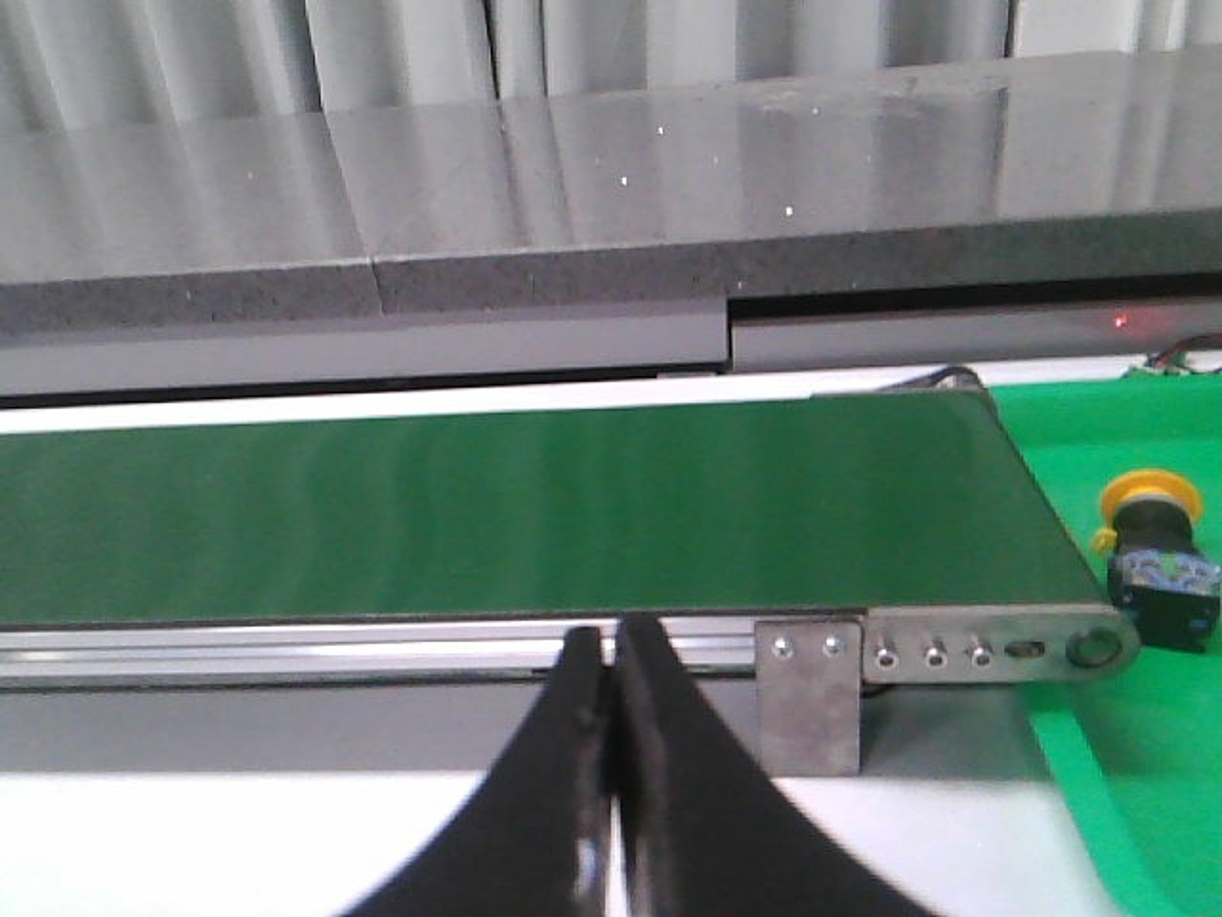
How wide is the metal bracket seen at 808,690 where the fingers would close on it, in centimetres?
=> Roughly 3 cm.
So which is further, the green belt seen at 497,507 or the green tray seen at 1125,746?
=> The green belt.
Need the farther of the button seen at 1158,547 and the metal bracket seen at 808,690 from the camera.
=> The button.
